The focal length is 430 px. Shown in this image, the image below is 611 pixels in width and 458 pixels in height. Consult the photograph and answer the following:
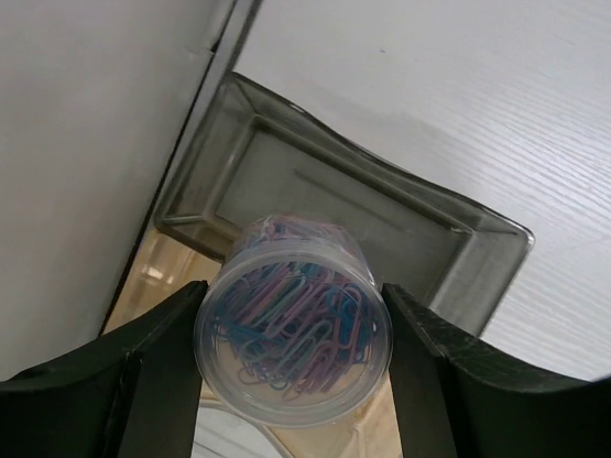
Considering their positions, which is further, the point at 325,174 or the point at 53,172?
the point at 325,174

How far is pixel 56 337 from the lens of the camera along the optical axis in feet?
0.903

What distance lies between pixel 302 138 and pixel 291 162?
16 millimetres

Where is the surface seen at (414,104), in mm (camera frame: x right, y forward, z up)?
(63, 250, 72)

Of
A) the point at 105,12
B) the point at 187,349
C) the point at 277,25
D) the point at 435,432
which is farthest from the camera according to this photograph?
the point at 277,25

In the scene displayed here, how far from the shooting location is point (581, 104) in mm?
242

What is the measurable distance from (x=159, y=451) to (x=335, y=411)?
0.179ft

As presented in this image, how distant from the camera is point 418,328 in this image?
0.099m

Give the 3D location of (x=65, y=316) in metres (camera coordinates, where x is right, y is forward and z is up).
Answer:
(-0.154, 0.276, -0.056)

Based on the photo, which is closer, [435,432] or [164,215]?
[435,432]

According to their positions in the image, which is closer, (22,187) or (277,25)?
(22,187)

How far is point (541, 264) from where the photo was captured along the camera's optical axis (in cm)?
25.4

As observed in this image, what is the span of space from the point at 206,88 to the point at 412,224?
164mm

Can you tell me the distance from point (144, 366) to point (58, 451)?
0.028 meters

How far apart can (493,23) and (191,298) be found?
0.742 feet

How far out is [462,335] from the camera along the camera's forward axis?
93 mm

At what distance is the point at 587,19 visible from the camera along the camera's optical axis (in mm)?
237

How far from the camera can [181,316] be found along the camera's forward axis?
113mm

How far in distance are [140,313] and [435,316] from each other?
219 mm

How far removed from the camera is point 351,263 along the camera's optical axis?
0.131m

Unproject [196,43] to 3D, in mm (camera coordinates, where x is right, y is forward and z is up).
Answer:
(-68, 273, 115)

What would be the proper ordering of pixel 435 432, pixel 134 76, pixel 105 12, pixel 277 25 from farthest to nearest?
pixel 277 25 > pixel 134 76 > pixel 105 12 > pixel 435 432

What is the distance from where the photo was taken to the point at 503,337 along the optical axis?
0.856 feet
